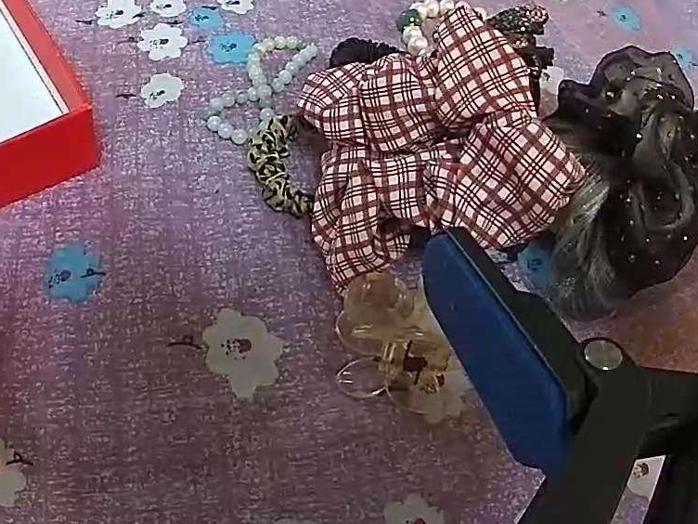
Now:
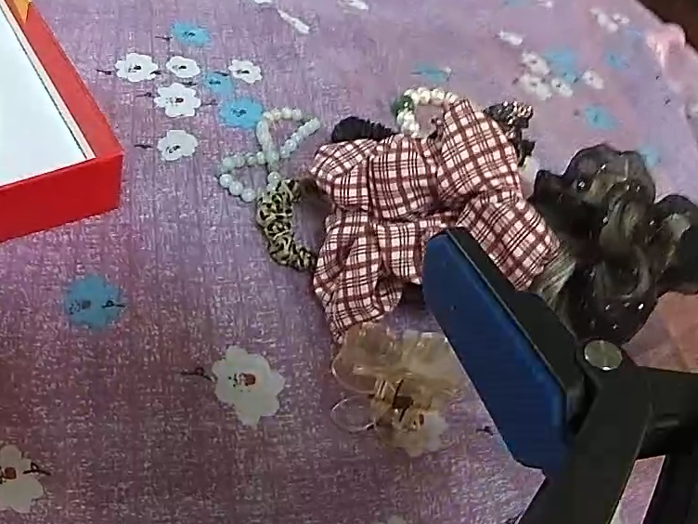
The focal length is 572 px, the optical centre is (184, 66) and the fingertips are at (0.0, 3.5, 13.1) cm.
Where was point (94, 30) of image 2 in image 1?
out of view
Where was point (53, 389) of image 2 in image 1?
[33, 371]
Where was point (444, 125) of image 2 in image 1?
[439, 40]
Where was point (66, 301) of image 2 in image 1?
[45, 274]
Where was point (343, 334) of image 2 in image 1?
[346, 287]
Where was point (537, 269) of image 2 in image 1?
[561, 202]
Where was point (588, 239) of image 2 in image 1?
[622, 158]
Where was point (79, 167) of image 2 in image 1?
[48, 126]
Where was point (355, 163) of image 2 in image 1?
[345, 92]
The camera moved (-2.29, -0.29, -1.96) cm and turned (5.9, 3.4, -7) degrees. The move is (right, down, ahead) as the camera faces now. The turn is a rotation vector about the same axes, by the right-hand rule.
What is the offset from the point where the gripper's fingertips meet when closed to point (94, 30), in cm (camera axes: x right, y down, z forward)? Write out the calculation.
Same point in image 1: out of view, so can't triangulate
Estimated depth ~ 33.6 cm
Right of the camera = (x - centre x) * depth / focal length = (94 - 184) * 33.6 / 572 = -5.3 cm
Down from the camera = (y - centre y) * depth / focal length = (30 - 66) * 33.6 / 572 = -2.1 cm
From the fingertips = (right, down, depth) - fingertips = (-5.3, -2.1, 33.6) - (0.0, 3.5, 13.1) = (-5.3, -5.6, 20.5) cm
Between the fingers? no
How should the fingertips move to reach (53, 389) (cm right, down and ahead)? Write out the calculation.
Same point in image 1: (33, 371)
Lens distortion: large, but it has little effect on this depth
Without the rotation = (33, 371) rotated by (-5.9, -3.4, 7) degrees = (-58, 433)
Parallax in x = -58 - 53 = -111 px
Pixels from centre = -58 - 184 = -242 px
Depth = (focal length * move right - pixels from centre * move ahead) / parallax = (572 * (-2.29) - (-242) * (-1.96)) / (-111) = (-1309.88 - 474.32) / (-111) = -1784.2 / (-111) = 16.1 cm
Right of the camera ~ -4.2 cm
Down from the camera ~ 10.5 cm
From the fingertips = (right, down, depth) - fingertips = (-4.2, 10.5, 16.1) - (0.0, 3.5, 13.1) = (-4.2, 7.0, 3.0) cm
Between the fingers? no
